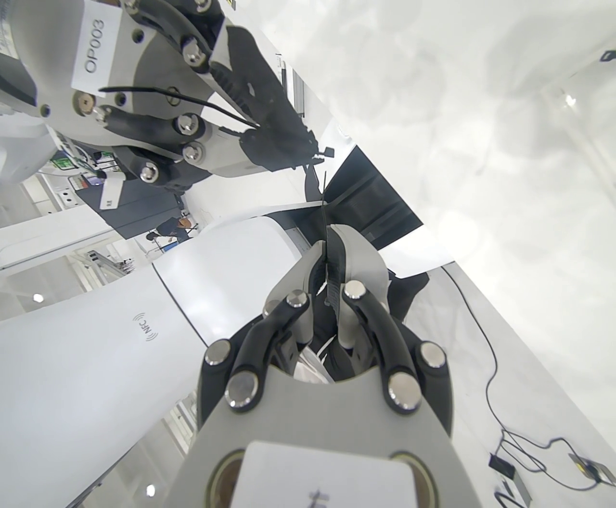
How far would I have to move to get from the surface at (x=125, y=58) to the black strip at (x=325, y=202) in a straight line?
It comes to 665 millimetres.

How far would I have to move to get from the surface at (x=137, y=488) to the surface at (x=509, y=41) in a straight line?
It comes to 6663 millimetres.

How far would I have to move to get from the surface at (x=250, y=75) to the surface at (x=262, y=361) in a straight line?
It comes to 122 millimetres.

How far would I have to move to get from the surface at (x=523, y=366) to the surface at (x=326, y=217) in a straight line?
It comes to 1099 millimetres.

